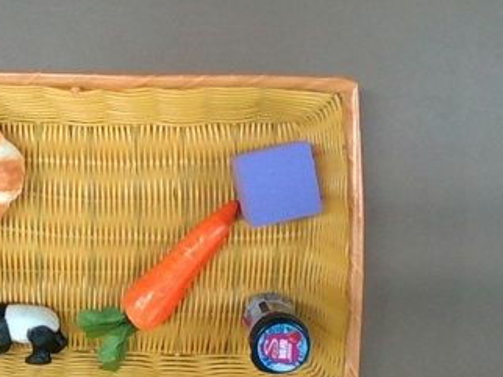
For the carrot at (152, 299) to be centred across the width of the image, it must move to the right.
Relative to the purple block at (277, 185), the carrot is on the left in the image.
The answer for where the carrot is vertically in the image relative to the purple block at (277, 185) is down.
